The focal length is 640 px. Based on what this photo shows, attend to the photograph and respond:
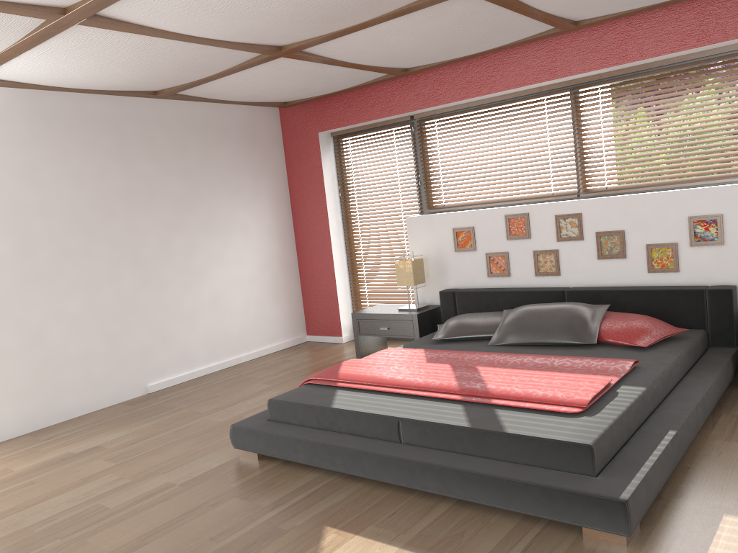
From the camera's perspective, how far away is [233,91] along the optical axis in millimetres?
5035

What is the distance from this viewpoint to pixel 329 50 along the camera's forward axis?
420 cm

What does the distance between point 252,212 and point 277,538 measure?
4.03 metres

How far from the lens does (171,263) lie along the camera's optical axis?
5494 mm

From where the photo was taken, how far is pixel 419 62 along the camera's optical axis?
189 inches

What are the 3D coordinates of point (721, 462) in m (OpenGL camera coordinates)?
(1.59, -0.84, -2.87)

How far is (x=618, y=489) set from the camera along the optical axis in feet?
7.68

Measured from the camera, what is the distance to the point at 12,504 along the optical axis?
3.30 m

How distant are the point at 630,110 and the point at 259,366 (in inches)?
147

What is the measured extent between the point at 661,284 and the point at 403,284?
1976mm

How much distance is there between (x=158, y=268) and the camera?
17.7ft

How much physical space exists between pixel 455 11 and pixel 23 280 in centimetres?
345

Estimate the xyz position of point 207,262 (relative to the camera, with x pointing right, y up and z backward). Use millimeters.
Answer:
(-1464, 127, -5781)

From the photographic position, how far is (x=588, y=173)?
4920 mm

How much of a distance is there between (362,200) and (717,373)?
3588mm

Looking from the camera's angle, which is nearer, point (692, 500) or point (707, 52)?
point (692, 500)

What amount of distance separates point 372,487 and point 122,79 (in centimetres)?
302

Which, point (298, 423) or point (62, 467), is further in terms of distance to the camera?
point (62, 467)

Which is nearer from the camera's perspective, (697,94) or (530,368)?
(530,368)

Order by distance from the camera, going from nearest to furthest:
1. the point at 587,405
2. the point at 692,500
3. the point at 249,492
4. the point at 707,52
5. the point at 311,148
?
the point at 692,500, the point at 587,405, the point at 249,492, the point at 707,52, the point at 311,148

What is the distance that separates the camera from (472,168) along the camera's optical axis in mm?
5470

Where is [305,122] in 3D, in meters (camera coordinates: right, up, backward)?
(-0.63, 1.52, -6.32)

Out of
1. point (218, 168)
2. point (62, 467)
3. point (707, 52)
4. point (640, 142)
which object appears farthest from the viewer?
point (218, 168)
